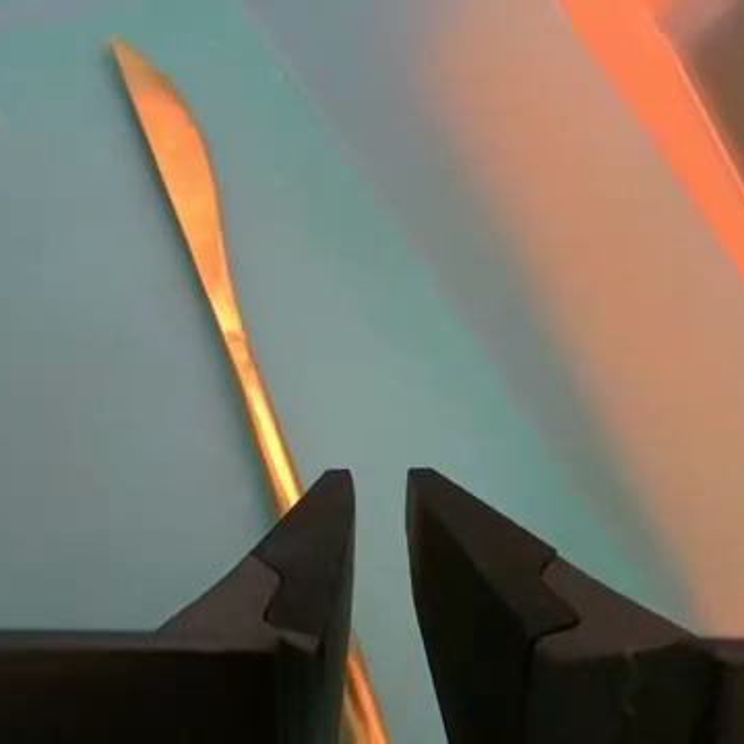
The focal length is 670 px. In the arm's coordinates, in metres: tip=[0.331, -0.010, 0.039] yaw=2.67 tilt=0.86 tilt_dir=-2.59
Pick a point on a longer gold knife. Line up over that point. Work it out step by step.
Longer gold knife: pixel (168, 122)
Spot straight below the gripper: (251, 530)
Error right in the image: about -0.028 m
Error up in the image: about 0.097 m
Image right, in the arm's axes = (cos(yaw), sin(yaw)) = (cos(2.67), sin(2.67)) = (-0.891, 0.454)
Image up, in the arm's axes = (-sin(yaw), cos(yaw)) = (-0.454, -0.891)
Move = error right * image right + error up * image up = -0.028 * (-0.891, 0.454) + 0.097 * (-0.454, -0.891) = (-0.019, -0.099) m
Target = tip + move = (0.331, -0.010) + (-0.019, -0.099) = (0.312, -0.109) m
Length of the move = sqrt((-0.019)^2 + (-0.099)^2) = 0.101 m
Lined up to begin with (within 0.02 m)? 0.101 >= 0.02, so no
